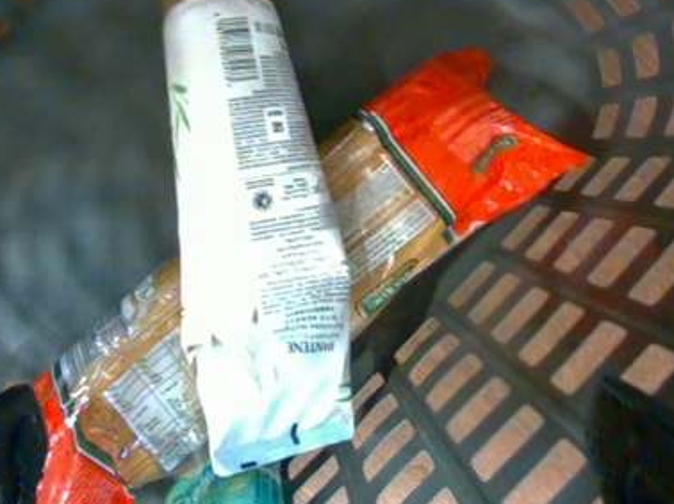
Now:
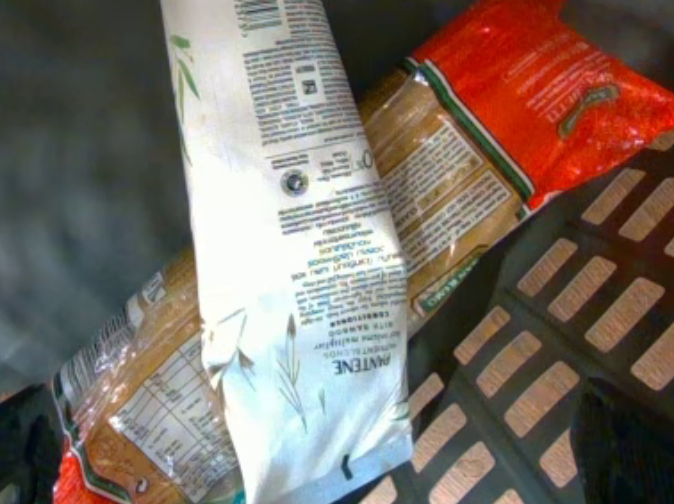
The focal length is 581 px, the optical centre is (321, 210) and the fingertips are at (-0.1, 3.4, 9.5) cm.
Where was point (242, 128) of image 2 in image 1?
[223, 156]
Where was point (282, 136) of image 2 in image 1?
[254, 163]
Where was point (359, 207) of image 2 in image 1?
[313, 222]
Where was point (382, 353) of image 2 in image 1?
[327, 340]
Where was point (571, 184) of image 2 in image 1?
[490, 215]
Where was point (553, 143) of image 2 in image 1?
[470, 179]
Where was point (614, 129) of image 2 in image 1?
[519, 170]
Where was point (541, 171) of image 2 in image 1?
[461, 202]
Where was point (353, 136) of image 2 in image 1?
[311, 166]
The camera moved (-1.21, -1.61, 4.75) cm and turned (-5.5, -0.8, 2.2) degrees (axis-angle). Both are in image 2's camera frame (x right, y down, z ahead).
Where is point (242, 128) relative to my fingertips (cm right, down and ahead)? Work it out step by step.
Match in image 1: (223, 156)
Lens distortion: small
With the camera's turn undone = (223, 156) rotated by (5.5, 0.8, -2.2) degrees = (227, 103)
Shift in y = 103 - 128 = -25 px
Pixels from centre = 103 - 210 = -107 px
Depth = (focal length · move down - pixels from centre · move ahead) / shift = (581 · (-1.61) - (-107) · 4.75) / (-25) = (-935.41 - (-508.25)) / (-25) = -427.16 / (-25) = 17.1 cm
Right of the camera = (x - centre x) · depth / focal length = (242 - 321) · 17.1 / 581 = -2.3 cm
Down from the camera = (y - centre y) · depth / focal length = (128 - 210) · 17.1 / 581 = -2.4 cm
From the fingertips = (right, down, depth) - fingertips = (-2.3, -2.4, 17.1) - (-0.1, 3.4, 9.5) = (-2.2, -5.8, 7.6) cm
Between the fingers? no
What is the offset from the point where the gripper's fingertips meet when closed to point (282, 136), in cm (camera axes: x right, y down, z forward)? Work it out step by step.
Match in image 1: (254, 163)
Lens distortion: small
With the camera's turn undone = (254, 163) rotated by (5.5, 0.8, -2.2) degrees = (259, 109)
Shift in y = 109 - 136 = -27 px
Pixels from centre = 109 - 210 = -101 px
Depth = (focal length · move down - pixels from centre · move ahead) / shift = (581 · (-1.61) - (-101) · 4.75) / (-27) = (-935.41 - (-479.75)) / (-27) = -455.66 / (-27) = 16.9 cm
Right of the camera = (x - centre x) · depth / focal length = (282 - 321) · 16.9 / 581 = -1.1 cm
Down from the camera = (y - centre y) · depth / focal length = (136 - 210) · 16.9 / 581 = -2.2 cm
From the fingertips = (right, down, depth) - fingertips = (-1.1, -2.2, 16.9) - (-0.1, 3.4, 9.5) = (-1.0, -5.6, 7.4) cm
Between the fingers? no
